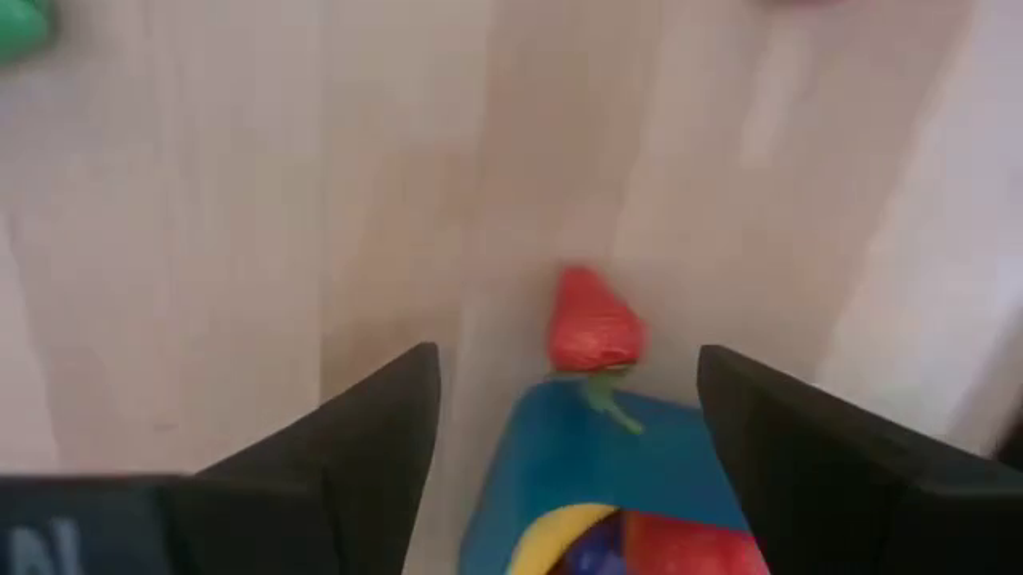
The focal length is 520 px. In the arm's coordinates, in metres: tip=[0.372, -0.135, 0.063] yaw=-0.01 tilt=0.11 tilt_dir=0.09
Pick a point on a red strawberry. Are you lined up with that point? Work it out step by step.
Red strawberry: pixel (598, 333)
Going straight down, the gripper lands at: (516, 261)
Error right in the image ≈ 0.022 m
Error up in the image ≈ -0.016 m
Image right, in the arm's axes = (cos(yaw), sin(yaw)) = (cos(-0.01), sin(-0.01)) = (1.000, -0.010)
Image up, in the arm's axes = (-sin(yaw), cos(yaw)) = (0.010, 1.000)
Move = error right × image right + error up × image up = 0.022 × (1.000, -0.010) + (-0.016) × (0.010, 1.000) = (0.022, -0.016) m
New position = tip + move = (0.372, -0.135) + (0.022, -0.016) = (0.394, -0.151) m
Distance to move = √(0.022² + (-0.016)²) = 0.027 m
Lined up (within 0.02 m)? 0.027 ≥ 0.02, so no
